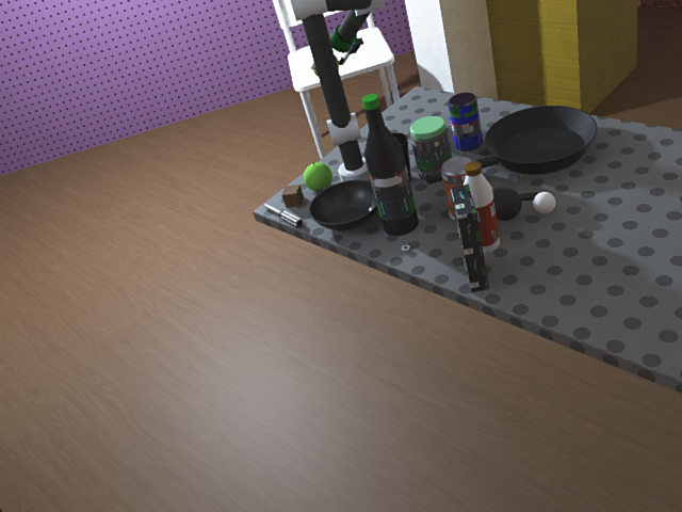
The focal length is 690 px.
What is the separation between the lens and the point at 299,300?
2.535 metres

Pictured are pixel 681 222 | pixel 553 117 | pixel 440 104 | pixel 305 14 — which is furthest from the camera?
pixel 440 104

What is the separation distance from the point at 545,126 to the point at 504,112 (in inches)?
5.42

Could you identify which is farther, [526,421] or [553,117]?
[526,421]

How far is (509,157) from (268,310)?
1.255m

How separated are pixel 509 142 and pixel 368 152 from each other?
1.422 feet

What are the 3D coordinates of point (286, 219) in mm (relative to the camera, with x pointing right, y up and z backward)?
(-126, 84, -1572)

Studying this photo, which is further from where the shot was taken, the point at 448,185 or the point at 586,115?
the point at 586,115

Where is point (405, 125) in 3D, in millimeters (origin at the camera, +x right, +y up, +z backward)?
(168, 340, -1790)

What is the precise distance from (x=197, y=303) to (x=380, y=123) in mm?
1575

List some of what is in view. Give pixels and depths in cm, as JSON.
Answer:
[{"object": "can", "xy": [465, 122], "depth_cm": 156.7}, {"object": "bottle", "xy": [483, 205], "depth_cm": 125.7}, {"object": "jar", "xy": [429, 144], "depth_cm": 148.5}]

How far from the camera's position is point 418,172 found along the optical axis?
1570 mm

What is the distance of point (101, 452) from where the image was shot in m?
2.201

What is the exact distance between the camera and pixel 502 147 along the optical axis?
158.6cm

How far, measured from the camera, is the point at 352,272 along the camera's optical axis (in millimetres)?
2583

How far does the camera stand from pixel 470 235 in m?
1.168

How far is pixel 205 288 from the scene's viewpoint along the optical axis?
8.980 ft

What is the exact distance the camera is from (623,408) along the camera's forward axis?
1.852 meters
